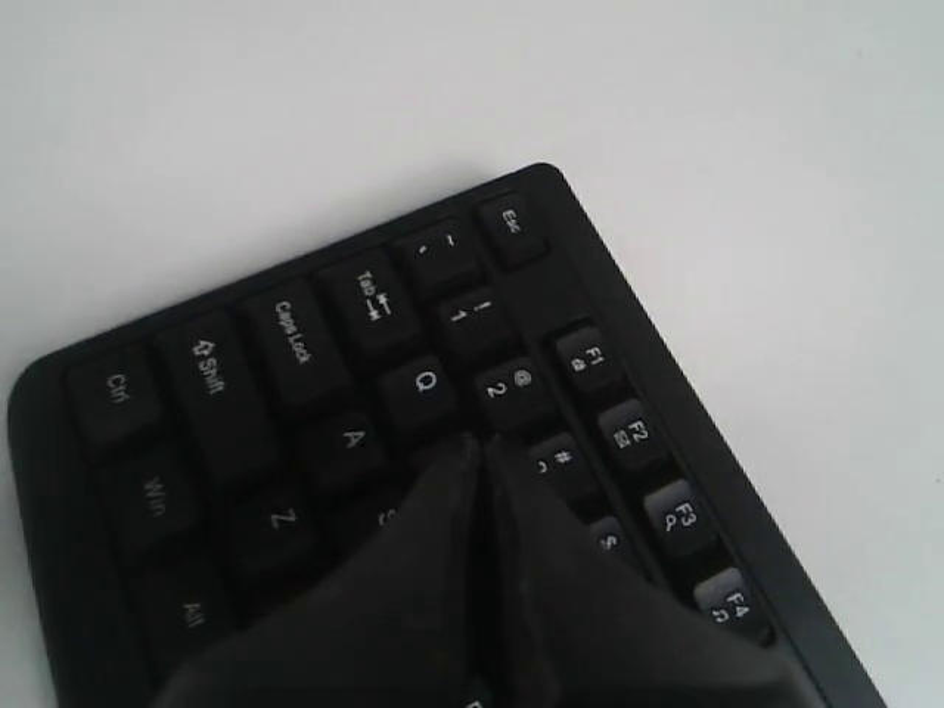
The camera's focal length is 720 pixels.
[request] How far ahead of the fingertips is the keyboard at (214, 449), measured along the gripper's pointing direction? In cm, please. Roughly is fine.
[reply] 3 centimetres.
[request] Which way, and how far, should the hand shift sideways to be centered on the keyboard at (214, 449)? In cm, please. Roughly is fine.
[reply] 5 centimetres left.
